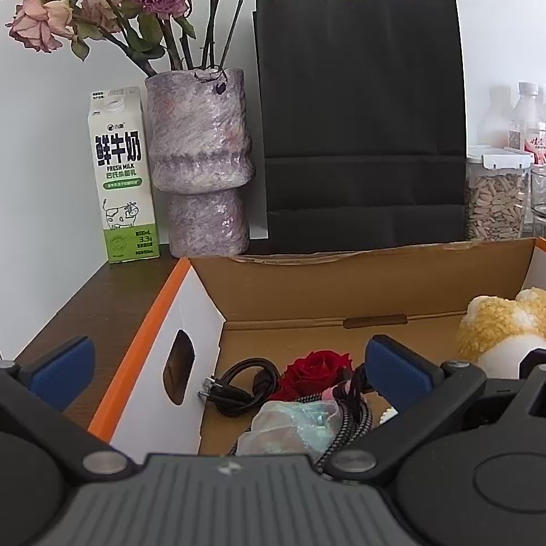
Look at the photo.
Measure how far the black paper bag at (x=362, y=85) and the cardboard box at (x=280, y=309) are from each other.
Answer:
28.6cm
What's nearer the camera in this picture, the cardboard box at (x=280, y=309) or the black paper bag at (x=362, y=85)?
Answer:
the cardboard box
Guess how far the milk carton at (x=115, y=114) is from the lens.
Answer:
52.0cm
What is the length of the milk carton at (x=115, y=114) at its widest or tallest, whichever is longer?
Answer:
23.2cm
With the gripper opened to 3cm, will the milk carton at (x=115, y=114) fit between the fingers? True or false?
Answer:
false
